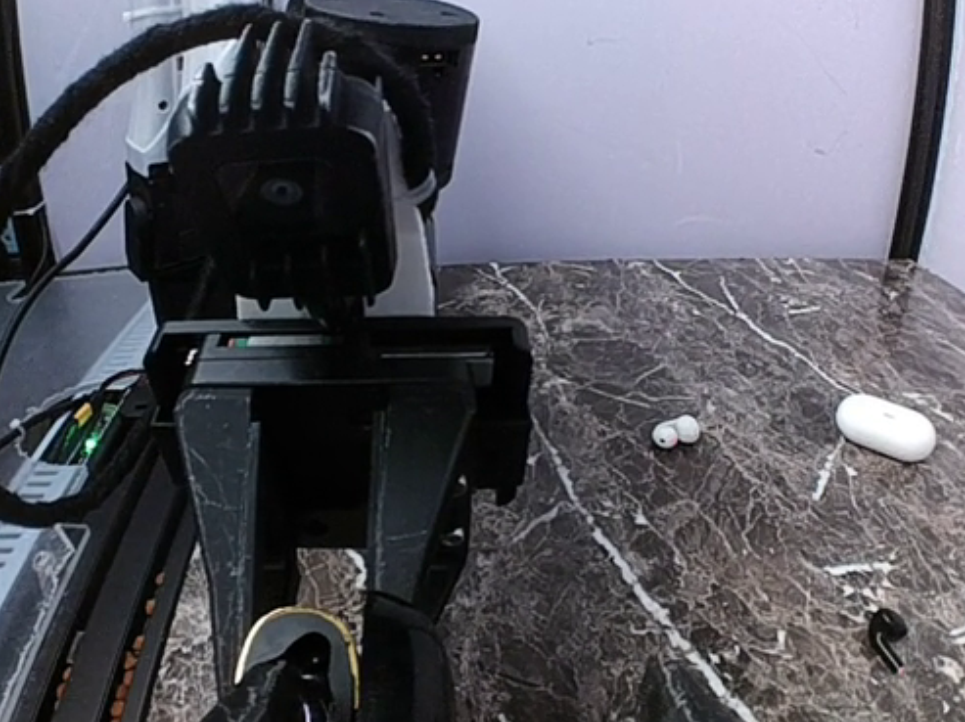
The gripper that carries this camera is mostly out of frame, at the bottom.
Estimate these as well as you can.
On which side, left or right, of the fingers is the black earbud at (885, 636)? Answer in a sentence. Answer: With the gripper as reference, the black earbud at (885, 636) sits to the right.
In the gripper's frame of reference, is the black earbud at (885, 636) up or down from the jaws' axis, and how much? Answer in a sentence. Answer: The TCP, moving up or down in gripper coordinates to center on the black earbud at (885, 636), needs to go 11.9 cm down.
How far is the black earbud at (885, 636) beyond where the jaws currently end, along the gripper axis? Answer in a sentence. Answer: The forward offset of the black earbud at (885, 636) from the gripper's fingertips along the gripper's axis is 9.5 cm.
